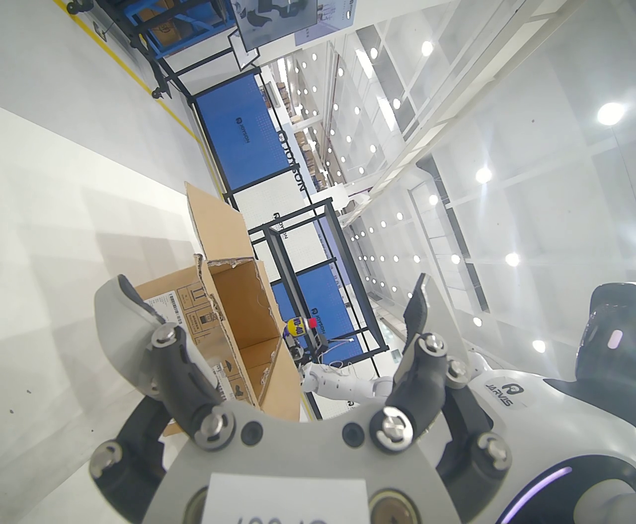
[INFO] nearer to lens (the spot at pixel (143, 16) / the spot at pixel (389, 54)): The spot at pixel (143, 16)
[INFO] the spot at pixel (159, 137) depth value: 211 cm
[INFO] range the spot at pixel (203, 53) to the spot at pixel (143, 16): 93 cm
[INFO] the spot at pixel (203, 53) distance from viewpoint: 279 cm
[INFO] further back: the spot at pixel (211, 251) or the spot at pixel (364, 53): The spot at pixel (364, 53)
